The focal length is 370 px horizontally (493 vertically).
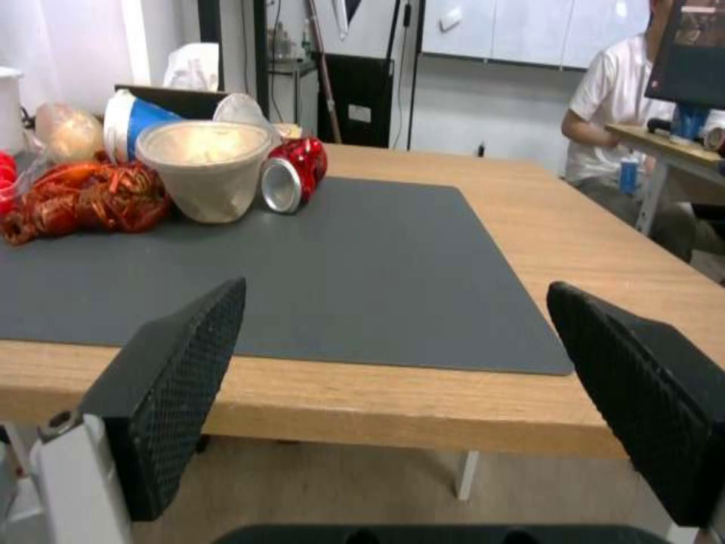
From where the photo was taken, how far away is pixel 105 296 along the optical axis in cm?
29.8

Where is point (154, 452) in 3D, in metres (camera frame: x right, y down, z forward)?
(-0.041, 0.026, 0.070)

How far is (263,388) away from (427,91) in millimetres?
2863

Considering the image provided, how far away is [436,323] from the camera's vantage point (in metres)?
0.301

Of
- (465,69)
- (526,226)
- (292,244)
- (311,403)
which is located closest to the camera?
(311,403)

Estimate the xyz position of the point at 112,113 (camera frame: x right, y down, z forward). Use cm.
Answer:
(-34.9, -16.7, 50.3)

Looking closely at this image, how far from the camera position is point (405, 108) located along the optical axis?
2.793 metres

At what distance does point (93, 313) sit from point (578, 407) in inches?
13.90

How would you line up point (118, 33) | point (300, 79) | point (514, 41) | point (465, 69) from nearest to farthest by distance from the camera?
point (118, 33)
point (300, 79)
point (514, 41)
point (465, 69)

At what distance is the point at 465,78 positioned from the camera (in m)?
2.777

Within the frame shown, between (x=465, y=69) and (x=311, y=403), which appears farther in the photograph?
(x=465, y=69)

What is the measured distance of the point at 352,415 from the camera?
225 mm

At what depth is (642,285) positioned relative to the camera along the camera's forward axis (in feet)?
1.261

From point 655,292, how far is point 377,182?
15.13 inches

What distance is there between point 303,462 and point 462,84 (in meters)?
2.435

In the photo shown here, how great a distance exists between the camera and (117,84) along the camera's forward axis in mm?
751

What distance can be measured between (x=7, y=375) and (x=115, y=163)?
359 millimetres

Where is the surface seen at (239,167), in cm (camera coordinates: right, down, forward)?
(-12.8, -8.2, 37.3)

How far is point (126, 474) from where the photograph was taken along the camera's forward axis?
0.067 metres

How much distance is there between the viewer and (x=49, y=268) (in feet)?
1.065

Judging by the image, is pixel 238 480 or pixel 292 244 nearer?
pixel 292 244

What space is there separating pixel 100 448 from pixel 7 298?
32.9 cm

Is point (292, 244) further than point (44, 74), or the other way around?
point (44, 74)
